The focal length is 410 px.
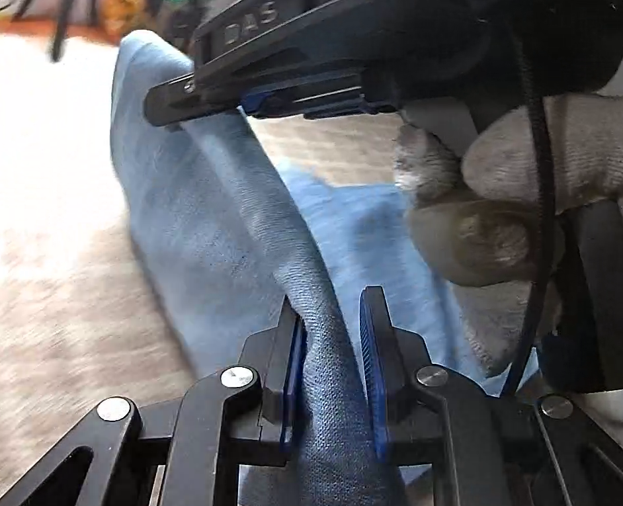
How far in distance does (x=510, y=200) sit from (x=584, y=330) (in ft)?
0.166

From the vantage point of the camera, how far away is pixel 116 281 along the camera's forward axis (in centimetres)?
23.2

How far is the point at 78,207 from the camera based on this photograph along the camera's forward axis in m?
0.250

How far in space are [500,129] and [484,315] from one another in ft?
0.196

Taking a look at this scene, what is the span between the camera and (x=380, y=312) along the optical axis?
0.109 m

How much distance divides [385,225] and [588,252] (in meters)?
0.260

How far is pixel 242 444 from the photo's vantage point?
2.85 inches

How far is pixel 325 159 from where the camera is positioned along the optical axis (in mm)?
480

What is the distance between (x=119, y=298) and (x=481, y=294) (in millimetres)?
198

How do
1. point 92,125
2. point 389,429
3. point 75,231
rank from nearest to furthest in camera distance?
point 389,429
point 75,231
point 92,125

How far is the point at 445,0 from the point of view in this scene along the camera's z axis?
0.082 m

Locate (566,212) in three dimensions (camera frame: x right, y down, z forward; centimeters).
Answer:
(7.4, -0.9, 10.2)

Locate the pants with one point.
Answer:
(211, 204)

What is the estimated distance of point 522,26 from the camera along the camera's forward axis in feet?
0.263

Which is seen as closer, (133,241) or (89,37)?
(133,241)

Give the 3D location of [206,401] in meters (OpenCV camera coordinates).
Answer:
(-0.021, 0.030, 0.077)

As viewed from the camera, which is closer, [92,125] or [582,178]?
[582,178]

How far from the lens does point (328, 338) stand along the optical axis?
0.337ft
